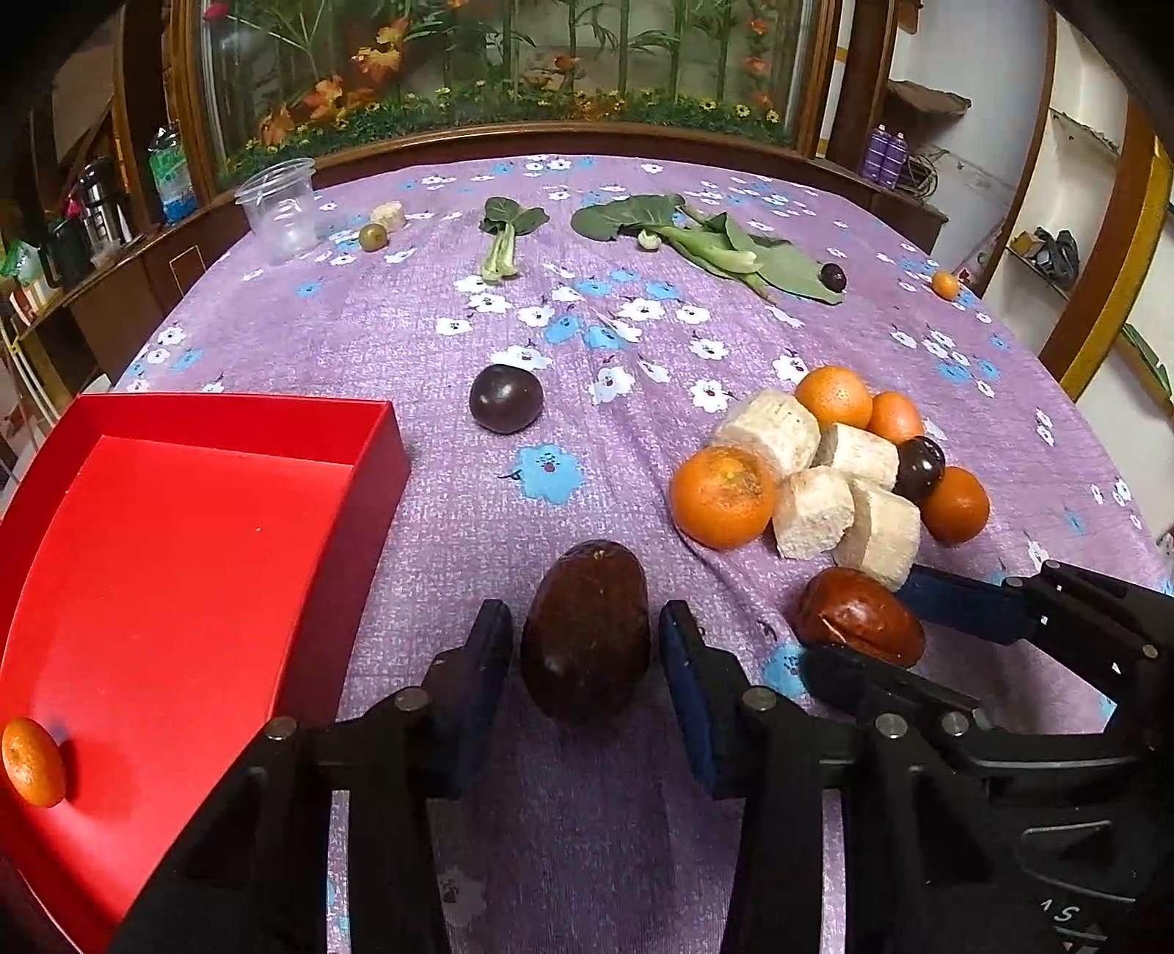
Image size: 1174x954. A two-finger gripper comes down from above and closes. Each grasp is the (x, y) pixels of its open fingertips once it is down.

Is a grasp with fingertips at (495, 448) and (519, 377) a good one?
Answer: Yes

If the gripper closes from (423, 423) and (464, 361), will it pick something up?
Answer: No

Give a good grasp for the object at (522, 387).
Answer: [[454, 414], [564, 401]]

